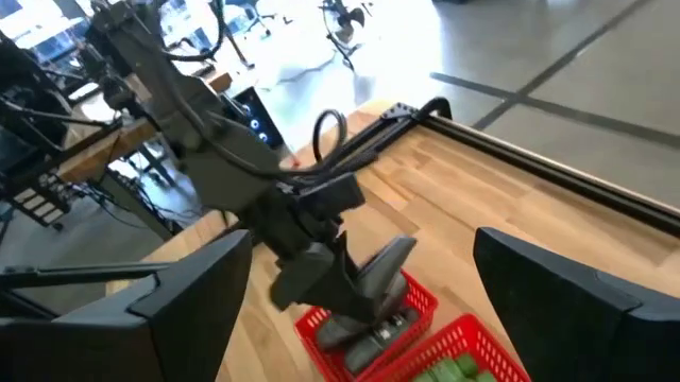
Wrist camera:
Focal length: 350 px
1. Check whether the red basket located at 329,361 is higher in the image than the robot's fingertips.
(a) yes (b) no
b
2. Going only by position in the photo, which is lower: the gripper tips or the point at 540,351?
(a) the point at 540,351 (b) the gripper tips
a
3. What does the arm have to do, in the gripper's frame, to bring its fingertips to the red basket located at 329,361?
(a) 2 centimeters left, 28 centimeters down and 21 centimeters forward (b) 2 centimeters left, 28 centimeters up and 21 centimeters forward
a
